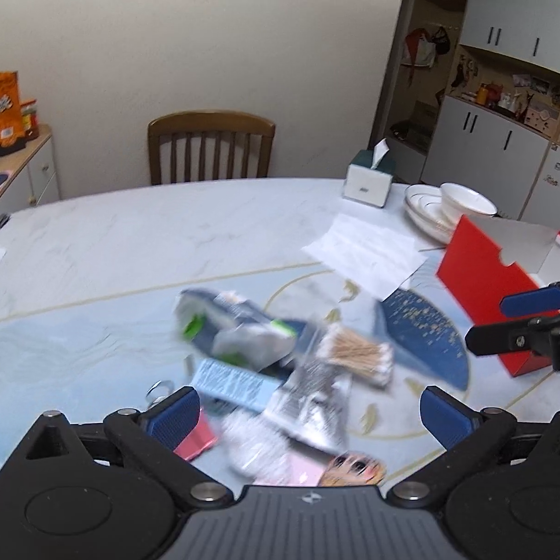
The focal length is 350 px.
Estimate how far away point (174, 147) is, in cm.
107.7
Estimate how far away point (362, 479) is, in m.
0.220
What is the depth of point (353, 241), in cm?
53.3
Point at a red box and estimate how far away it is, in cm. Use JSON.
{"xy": [494, 258], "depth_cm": 39.1}
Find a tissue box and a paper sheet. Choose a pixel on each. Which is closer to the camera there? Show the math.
Tissue box: pixel (366, 184), depth ~ 63.5 cm
Paper sheet: pixel (374, 256), depth ~ 50.8 cm
Depths: 50.8 < 63.5
Closer: paper sheet
